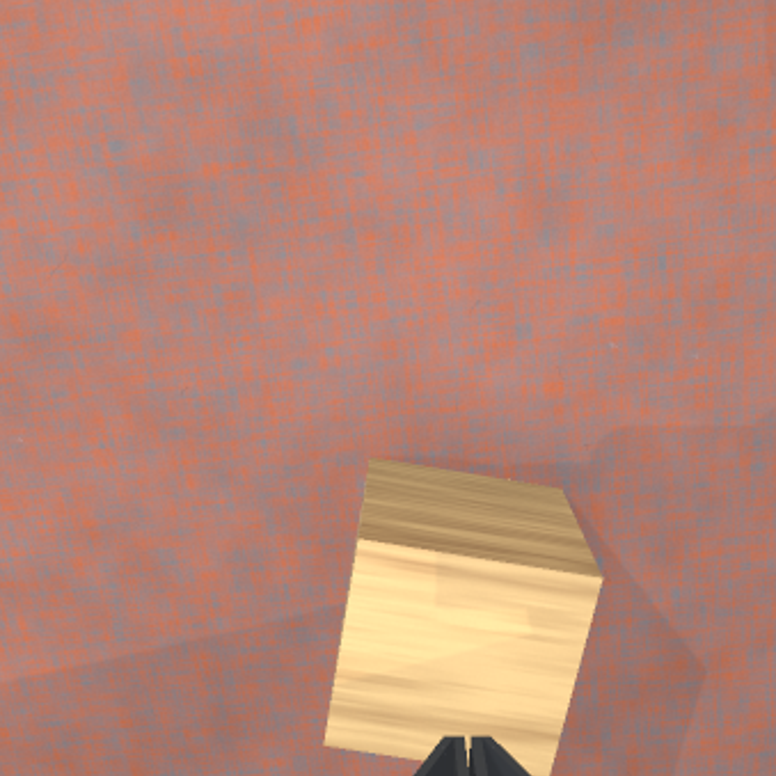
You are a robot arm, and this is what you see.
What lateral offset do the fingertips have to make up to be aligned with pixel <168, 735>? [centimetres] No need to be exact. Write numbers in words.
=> Left: nine centimetres
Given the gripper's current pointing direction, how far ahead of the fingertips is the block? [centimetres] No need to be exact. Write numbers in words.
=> Seven centimetres
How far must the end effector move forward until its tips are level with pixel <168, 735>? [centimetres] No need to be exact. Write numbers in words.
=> Thirteen centimetres
